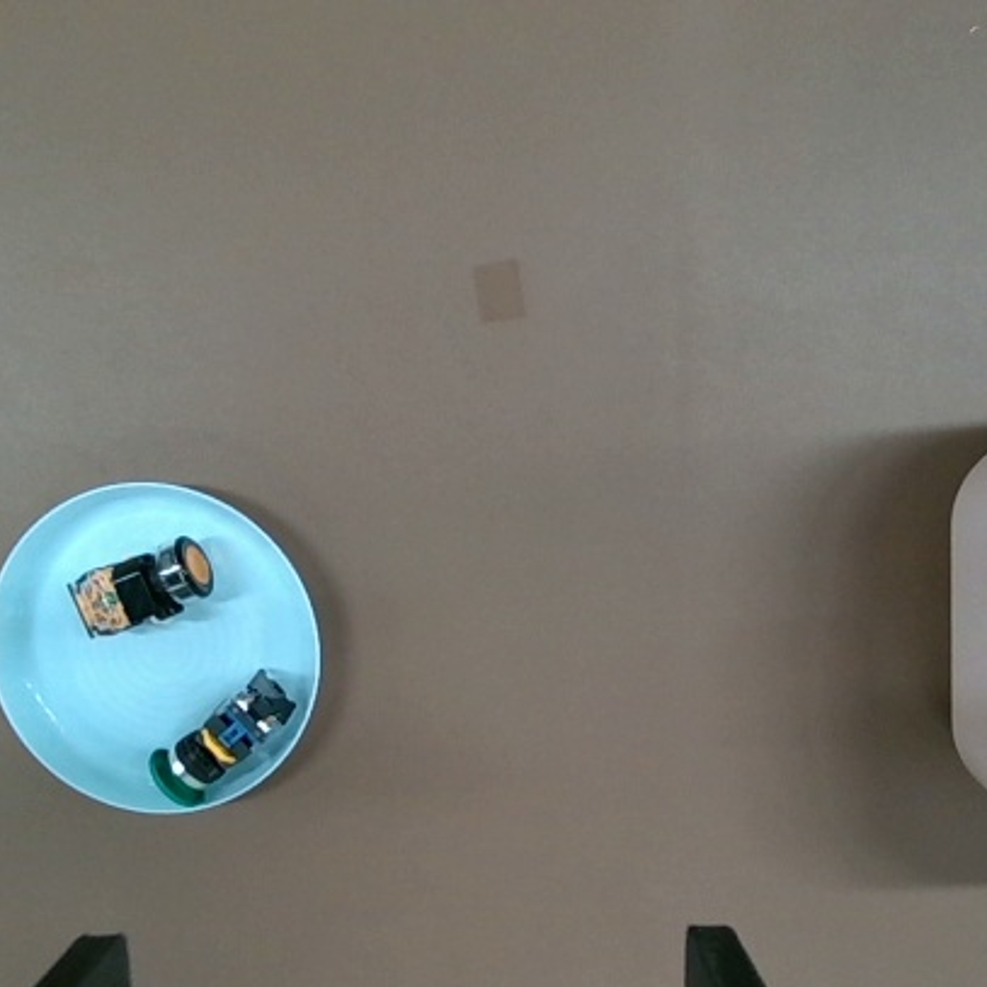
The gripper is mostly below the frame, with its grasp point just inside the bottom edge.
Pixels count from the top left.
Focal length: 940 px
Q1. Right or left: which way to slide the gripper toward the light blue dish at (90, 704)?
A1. Left.

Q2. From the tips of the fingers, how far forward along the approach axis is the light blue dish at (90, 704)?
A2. About 369 mm.

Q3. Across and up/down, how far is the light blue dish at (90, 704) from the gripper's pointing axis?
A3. Left 209 mm, down 34 mm.

